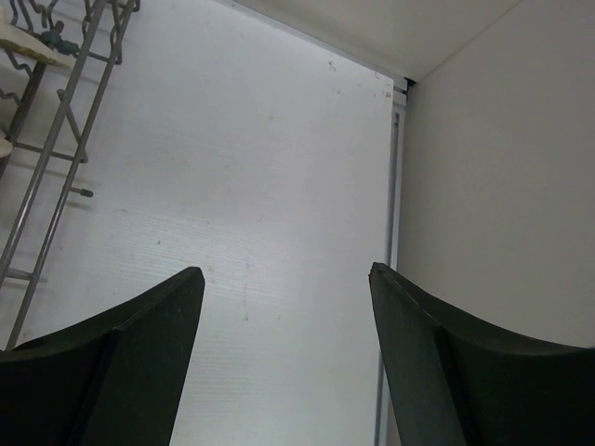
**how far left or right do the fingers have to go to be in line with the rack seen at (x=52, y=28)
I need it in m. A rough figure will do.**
Left by 0.22 metres

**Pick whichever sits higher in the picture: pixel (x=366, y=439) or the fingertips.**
The fingertips

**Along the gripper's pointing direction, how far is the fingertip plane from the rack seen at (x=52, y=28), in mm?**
About 277 millimetres

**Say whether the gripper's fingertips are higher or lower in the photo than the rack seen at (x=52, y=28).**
Lower

